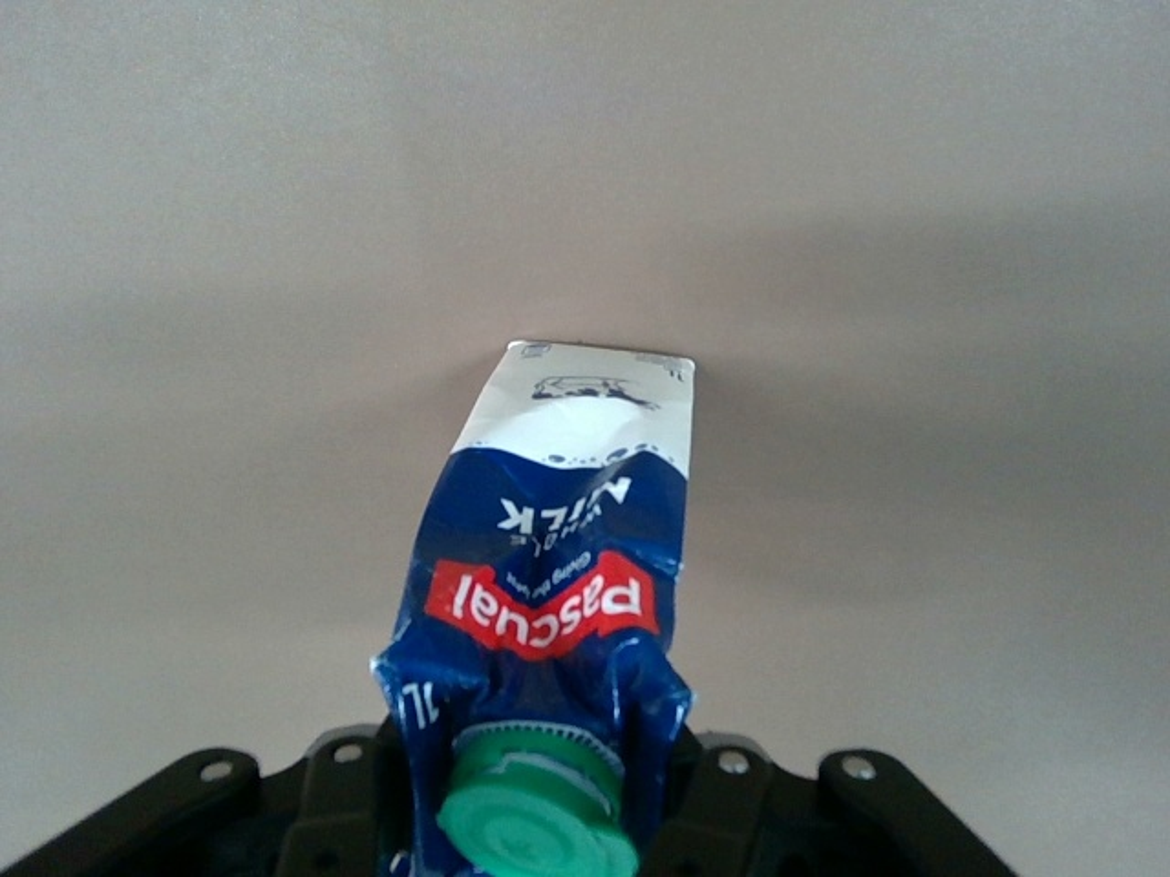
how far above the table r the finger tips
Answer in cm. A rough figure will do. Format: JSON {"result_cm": 15}
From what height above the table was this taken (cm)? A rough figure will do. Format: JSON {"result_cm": 28}
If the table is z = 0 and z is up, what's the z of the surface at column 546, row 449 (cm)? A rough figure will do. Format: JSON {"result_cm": 11}
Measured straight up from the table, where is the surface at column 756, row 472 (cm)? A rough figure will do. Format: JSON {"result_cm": 0}
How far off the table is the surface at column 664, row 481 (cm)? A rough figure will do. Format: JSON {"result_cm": 12}
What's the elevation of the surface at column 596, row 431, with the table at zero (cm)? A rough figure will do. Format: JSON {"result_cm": 9}
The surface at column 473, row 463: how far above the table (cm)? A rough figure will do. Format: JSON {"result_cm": 11}
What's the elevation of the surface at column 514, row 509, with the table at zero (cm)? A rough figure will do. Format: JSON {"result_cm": 13}
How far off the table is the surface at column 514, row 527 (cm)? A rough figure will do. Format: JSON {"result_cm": 14}
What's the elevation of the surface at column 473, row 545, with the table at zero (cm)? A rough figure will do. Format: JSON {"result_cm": 15}
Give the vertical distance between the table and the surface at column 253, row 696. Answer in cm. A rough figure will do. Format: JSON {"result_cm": 0}
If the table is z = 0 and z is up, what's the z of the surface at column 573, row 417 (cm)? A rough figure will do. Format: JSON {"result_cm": 9}
